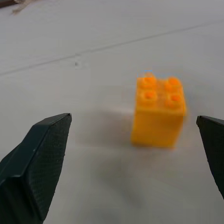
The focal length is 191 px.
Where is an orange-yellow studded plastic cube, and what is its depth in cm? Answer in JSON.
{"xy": [158, 110], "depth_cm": 11.7}
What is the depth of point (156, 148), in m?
0.137
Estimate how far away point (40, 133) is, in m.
0.070
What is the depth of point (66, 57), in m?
0.230
